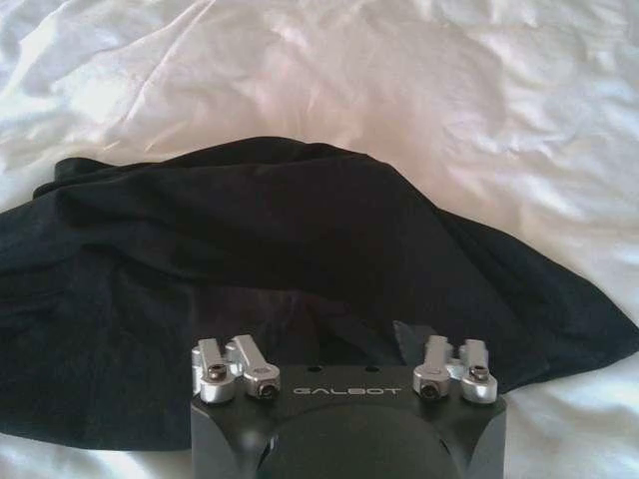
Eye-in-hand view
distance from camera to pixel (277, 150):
0.34 metres.
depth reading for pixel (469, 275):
0.27 metres.
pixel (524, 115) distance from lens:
0.41 metres.
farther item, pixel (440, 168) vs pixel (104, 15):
Pixel (104, 15).
